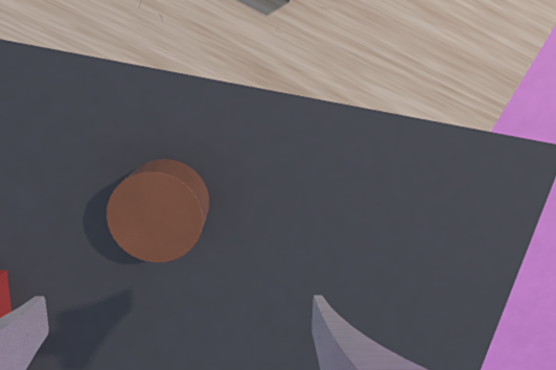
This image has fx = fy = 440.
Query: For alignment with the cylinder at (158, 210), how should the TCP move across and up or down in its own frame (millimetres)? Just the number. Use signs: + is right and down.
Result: -26, -6
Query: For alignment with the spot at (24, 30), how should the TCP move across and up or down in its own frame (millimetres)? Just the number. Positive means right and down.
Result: -102, -103
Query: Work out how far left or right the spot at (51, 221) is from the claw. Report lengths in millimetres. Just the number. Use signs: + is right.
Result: -101
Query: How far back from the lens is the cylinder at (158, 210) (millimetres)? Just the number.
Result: 242
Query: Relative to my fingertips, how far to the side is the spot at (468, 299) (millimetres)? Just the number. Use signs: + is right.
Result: 172
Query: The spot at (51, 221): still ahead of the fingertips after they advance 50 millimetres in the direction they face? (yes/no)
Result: yes
